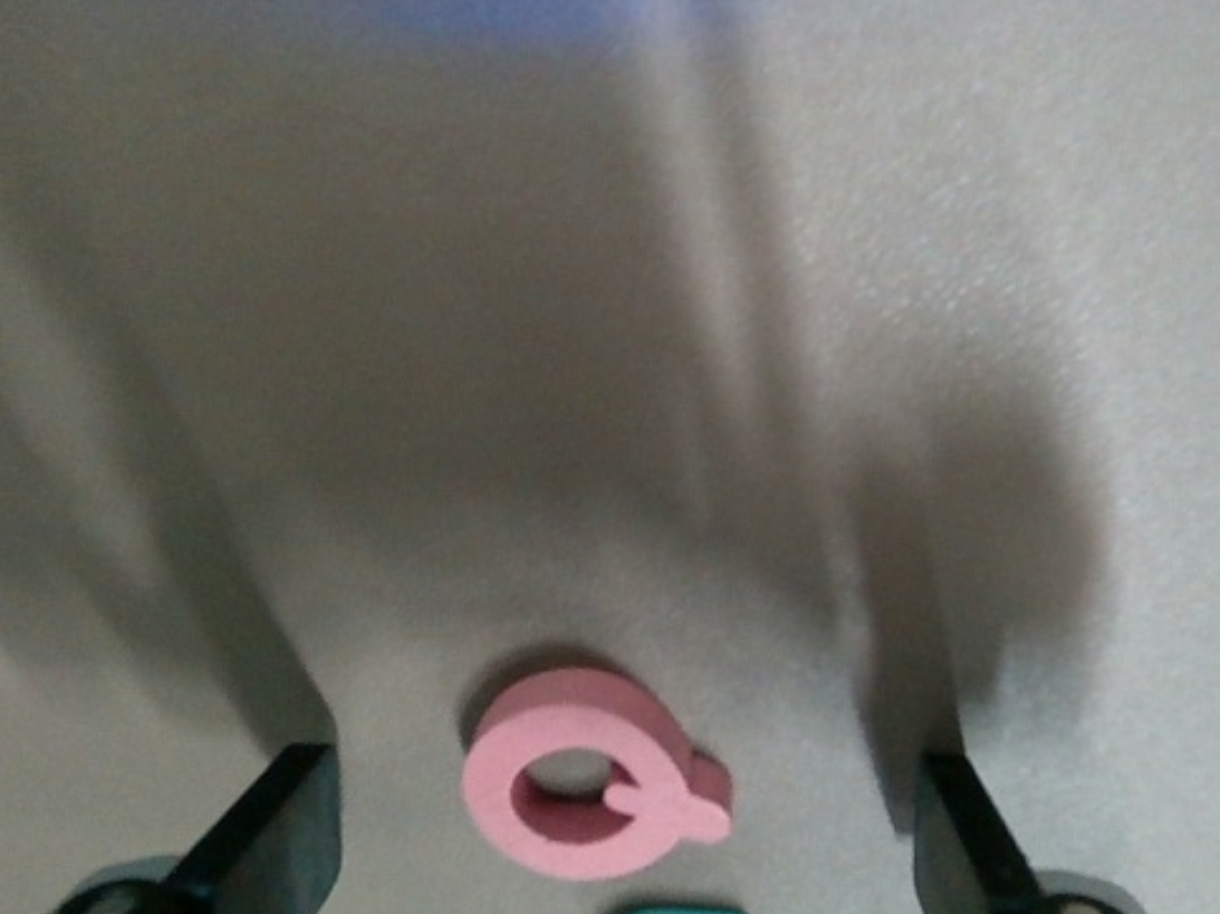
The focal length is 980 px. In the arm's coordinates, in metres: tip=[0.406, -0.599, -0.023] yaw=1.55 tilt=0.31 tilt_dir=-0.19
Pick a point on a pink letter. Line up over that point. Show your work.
Pink letter: pixel (587, 771)
Going straight down, the gripper lands at: (628, 802)
Gap right in the image ≈ -0.003 m
Gap up in the image ≈ 0.020 m
Image right, in the arm's axes = (cos(yaw), sin(yaw)) = (cos(1.55), sin(1.55)) = (0.021, 1.000)
Image up, in the arm's axes = (-sin(yaw), cos(yaw)) = (-1.000, 0.021)
Move = gap right · image right + gap up · image up = -0.003 · (0.021, 1.000) + 0.020 · (-1.000, 0.021) = (-0.020, -0.003) m
Target = tip + move = (0.406, -0.599) + (-0.020, -0.003) = (0.386, -0.602) m
Distance to move = √((-0.020)² + (-0.003)²) = 0.02022 m
Lined up before the move (within 0.02 m)? 0.02022 ≥ 0.02, so no
